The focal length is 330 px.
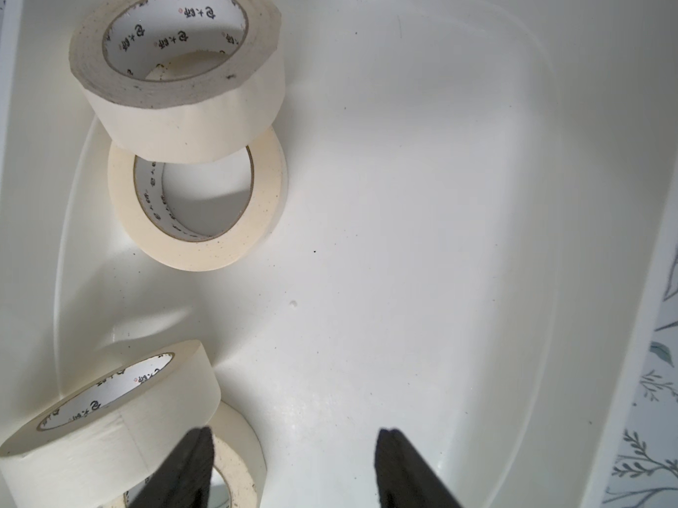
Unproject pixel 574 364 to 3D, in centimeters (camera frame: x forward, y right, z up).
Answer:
(19.9, 12.8, -5.7)

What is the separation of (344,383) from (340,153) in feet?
0.539

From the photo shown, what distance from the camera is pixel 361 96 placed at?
247 millimetres

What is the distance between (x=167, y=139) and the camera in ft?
0.551

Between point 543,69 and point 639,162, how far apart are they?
10.6cm

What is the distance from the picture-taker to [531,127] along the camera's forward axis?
0.255 metres

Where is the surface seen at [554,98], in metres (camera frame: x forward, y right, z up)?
(0.253, 0.149, 0.101)

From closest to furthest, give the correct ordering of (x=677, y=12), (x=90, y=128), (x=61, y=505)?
1. (x=61, y=505)
2. (x=677, y=12)
3. (x=90, y=128)

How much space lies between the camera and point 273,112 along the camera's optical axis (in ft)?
0.633

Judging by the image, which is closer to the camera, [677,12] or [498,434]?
[677,12]

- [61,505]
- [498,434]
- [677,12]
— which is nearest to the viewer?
[61,505]

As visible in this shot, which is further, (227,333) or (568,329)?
(227,333)

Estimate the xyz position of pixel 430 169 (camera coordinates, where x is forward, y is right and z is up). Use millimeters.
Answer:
(253, 65, 57)

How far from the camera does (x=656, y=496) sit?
0.938ft

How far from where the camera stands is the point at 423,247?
25.7 centimetres

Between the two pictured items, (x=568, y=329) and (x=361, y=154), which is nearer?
(x=568, y=329)

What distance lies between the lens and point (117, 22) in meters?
0.189

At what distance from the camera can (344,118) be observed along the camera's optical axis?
0.811ft

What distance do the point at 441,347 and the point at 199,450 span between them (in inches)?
8.31

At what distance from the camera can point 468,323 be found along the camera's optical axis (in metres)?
0.262

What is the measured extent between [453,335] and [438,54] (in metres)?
0.191

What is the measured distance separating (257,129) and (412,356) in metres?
0.190

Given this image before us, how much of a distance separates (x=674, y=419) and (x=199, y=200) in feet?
1.291
